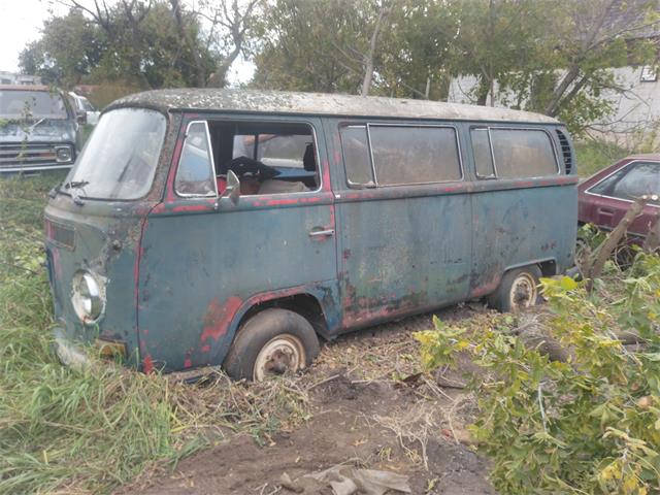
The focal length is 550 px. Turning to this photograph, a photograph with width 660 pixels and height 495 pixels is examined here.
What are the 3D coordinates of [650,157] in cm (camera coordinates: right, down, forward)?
(397, -112, 682)

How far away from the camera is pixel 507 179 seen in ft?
17.5

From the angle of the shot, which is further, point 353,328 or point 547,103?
point 547,103

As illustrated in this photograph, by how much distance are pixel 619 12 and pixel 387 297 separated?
778cm

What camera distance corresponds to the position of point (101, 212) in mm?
3271

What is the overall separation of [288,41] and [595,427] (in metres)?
9.94

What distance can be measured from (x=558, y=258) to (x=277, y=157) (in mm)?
3330

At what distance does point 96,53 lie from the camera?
445 inches

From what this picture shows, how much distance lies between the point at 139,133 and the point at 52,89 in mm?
6436

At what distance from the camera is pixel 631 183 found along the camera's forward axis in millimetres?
6801

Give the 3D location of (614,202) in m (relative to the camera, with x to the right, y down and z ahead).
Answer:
(3.56, -0.56, 6.89)

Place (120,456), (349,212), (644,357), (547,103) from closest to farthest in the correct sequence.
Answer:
1. (644,357)
2. (120,456)
3. (349,212)
4. (547,103)

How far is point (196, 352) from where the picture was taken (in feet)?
11.3

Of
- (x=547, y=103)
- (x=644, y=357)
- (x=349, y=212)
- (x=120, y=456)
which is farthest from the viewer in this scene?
(x=547, y=103)

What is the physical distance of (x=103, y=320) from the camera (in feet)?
10.8

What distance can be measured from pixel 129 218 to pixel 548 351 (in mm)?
3058

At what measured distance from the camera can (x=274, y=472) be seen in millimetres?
2922

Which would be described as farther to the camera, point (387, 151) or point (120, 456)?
point (387, 151)

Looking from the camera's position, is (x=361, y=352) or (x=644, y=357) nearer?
(x=644, y=357)

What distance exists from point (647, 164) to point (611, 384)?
5488 mm

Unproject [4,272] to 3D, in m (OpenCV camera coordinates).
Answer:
(-3.05, 0.24, 5.16)

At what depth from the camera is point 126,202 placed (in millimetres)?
3232

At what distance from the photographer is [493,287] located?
5402 mm
